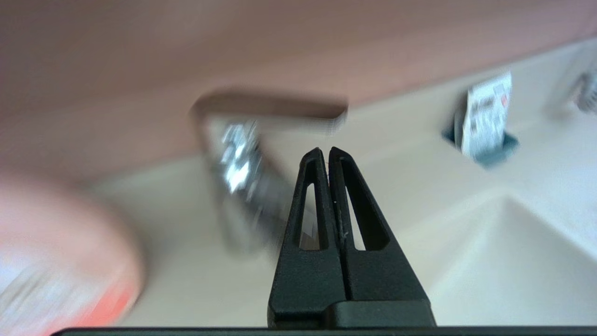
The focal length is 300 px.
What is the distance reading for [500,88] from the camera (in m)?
0.40

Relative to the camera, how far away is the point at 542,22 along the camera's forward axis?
41.2 centimetres

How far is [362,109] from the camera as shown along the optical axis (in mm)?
371

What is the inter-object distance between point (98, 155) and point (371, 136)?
11.99 inches

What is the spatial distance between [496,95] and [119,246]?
471 millimetres

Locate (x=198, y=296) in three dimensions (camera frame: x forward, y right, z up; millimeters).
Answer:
(288, -96, -119)

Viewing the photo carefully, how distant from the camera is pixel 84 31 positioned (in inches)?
8.68

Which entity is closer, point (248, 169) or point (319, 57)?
point (248, 169)

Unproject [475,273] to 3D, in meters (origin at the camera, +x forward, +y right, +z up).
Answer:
(0.369, 0.217, -0.124)

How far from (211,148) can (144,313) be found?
0.17m

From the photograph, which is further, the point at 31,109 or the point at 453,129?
the point at 453,129

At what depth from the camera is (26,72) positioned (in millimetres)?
219

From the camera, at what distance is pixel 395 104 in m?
0.37

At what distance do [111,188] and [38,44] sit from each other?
0.13m

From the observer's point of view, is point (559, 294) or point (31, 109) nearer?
point (31, 109)

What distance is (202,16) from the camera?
0.25m

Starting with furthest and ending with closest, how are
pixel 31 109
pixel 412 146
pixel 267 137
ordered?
pixel 412 146 → pixel 267 137 → pixel 31 109

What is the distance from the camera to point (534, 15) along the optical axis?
40.1cm

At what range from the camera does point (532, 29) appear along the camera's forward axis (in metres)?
0.41

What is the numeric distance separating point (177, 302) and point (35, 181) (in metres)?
0.16

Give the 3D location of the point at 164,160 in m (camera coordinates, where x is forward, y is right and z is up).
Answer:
(0.306, -0.135, 0.011)

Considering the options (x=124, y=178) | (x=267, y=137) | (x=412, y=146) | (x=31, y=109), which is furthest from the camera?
(x=412, y=146)

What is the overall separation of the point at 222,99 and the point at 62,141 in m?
0.14
